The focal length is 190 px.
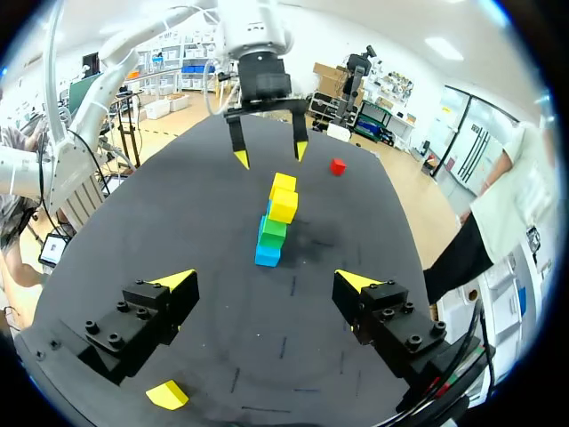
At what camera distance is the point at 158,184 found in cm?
33.1

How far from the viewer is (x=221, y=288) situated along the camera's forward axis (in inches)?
8.77

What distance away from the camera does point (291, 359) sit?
0.169 metres

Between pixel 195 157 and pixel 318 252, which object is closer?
pixel 318 252

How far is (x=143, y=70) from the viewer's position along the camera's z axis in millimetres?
2332

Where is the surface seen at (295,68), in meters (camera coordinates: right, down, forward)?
(0.447, -2.672, 2.868)

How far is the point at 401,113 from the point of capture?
2.911 metres

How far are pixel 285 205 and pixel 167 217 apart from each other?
0.201 m

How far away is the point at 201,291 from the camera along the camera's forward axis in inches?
8.39

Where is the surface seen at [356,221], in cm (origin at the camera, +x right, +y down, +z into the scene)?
(17.3, 3.0, 36.1)

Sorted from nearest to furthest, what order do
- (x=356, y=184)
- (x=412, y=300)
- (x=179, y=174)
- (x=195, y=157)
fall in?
1. (x=412, y=300)
2. (x=179, y=174)
3. (x=195, y=157)
4. (x=356, y=184)

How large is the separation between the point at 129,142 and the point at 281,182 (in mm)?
2442

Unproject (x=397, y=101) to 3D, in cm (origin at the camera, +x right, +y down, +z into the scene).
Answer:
(261.5, -219.8, 280.8)

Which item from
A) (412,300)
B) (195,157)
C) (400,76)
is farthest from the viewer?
(400,76)

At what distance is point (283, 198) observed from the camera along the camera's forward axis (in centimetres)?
23.2

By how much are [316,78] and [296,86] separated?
42.8 cm

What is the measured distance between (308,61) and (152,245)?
3.845m

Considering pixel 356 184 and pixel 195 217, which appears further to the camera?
pixel 356 184

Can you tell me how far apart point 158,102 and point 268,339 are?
3.516 m

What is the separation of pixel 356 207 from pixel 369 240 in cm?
9.1

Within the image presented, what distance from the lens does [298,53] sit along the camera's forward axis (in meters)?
2.657

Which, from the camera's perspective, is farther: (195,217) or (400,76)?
(400,76)

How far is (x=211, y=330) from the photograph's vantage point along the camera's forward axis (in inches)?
7.09
